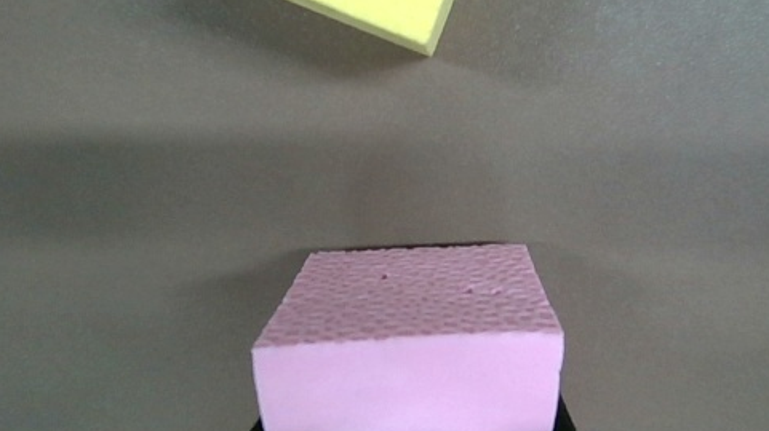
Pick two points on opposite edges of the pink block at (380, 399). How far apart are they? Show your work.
Actual size ≈ 5.6 cm
Edges: (259, 399), (557, 399)
Size in the image = 557 - 259 = 298 px
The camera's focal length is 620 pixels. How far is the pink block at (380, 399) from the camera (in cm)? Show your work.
Distance = focal length · actual size / size in the image = 620 · 5.6 / 298 = 11.7 cm
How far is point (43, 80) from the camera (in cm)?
17.6
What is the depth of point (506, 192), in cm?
18.2
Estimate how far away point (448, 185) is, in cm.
18.1
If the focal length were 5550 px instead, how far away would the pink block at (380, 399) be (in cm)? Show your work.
Distance = focal length · actual size / size in the image = 5550 · 5.6 / 298 = 104.3 cm
